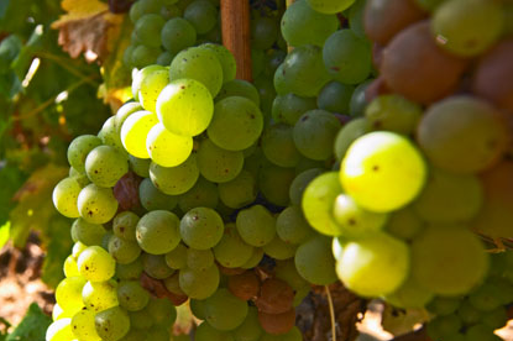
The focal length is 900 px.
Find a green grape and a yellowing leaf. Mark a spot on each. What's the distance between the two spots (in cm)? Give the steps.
Green grape: at (462, 135), depth ≈ 15.4 cm
Yellowing leaf: at (87, 26), depth ≈ 32.4 cm
Gap across the image ≈ 9.4 cm
Depth gap = 32.4 - 15.4 = 17.0 cm
Distance = √(gap across the image² + depth gap²) = √(9.4² + 17.0²) = 19.4 cm
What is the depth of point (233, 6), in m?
0.245
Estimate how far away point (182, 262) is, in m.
0.214
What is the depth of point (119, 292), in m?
0.222
